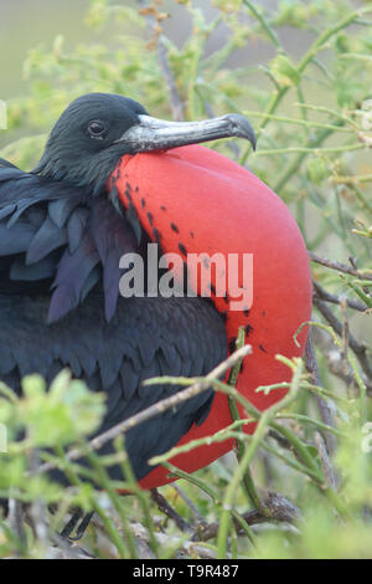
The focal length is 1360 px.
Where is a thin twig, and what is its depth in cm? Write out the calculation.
Position in the image: (153, 409)
Opposite edges: (39, 471), (249, 352)
Span in the image = sqrt((249 - 39)^2 + (471 - 352)^2) = 241 px
Real span: about 18.0 cm
Depth = focal length * real span / span in the image = 1360 * 18.0 / 241 = 101.6 cm
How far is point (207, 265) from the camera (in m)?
1.402
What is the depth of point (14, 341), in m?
1.346
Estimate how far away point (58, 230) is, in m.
1.422
